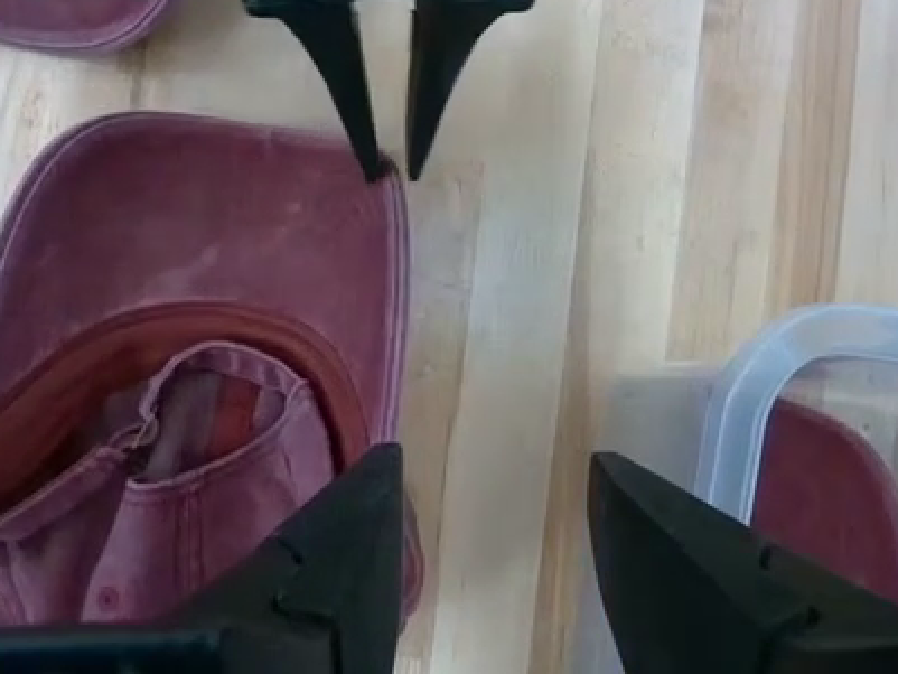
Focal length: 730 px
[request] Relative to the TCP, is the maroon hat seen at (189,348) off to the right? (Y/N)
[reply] N
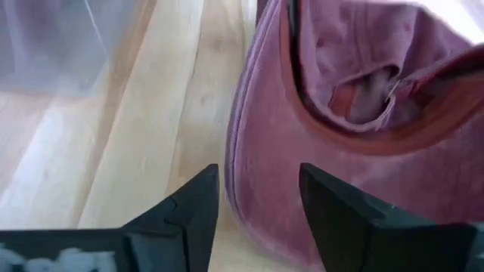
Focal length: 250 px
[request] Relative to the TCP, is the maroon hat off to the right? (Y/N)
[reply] Y
